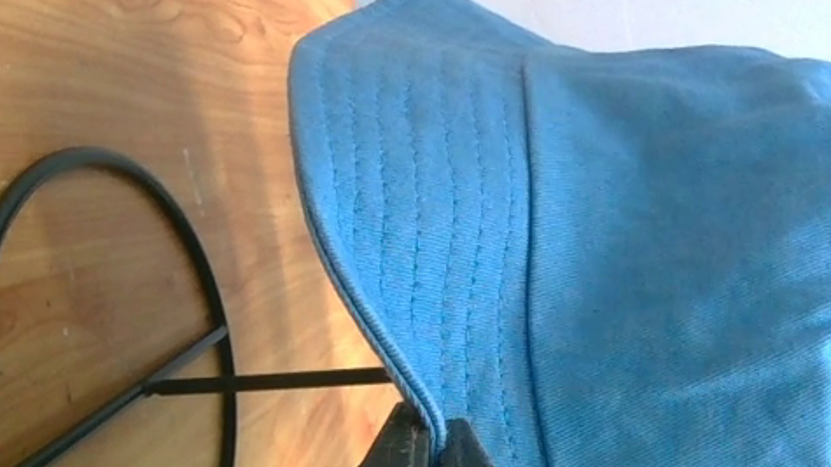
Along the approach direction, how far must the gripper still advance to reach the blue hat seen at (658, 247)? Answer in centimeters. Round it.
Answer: Approximately 4 cm
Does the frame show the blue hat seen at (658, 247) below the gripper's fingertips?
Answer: No
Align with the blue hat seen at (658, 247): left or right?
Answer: Right
